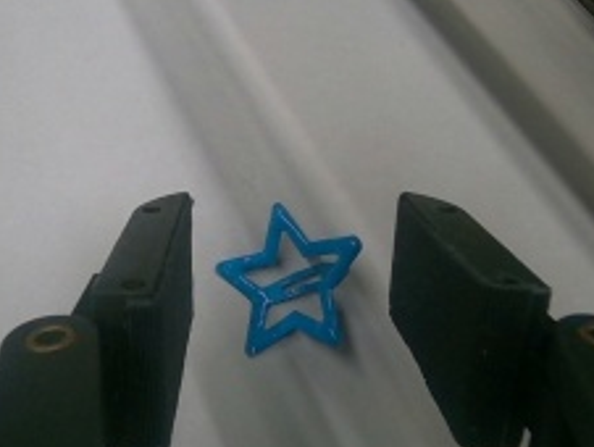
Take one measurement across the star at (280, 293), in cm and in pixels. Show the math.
True span ≈ 2.6 cm
Edges: (269, 346), (296, 223)
Span in the image = sqrt((296 - 269)^2 + (346 - 223)^2) = 126 px
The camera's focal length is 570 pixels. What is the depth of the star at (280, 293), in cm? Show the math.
Depth = focal length * true span / span in the image = 570 * 2.6 / 126 = 11.8 cm
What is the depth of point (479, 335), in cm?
7.0
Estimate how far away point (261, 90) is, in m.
0.146
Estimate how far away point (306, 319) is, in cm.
11.8
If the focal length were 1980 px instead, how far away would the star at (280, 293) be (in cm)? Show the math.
Depth = focal length * true span / span in the image = 1980 * 2.6 / 126 = 40.9 cm
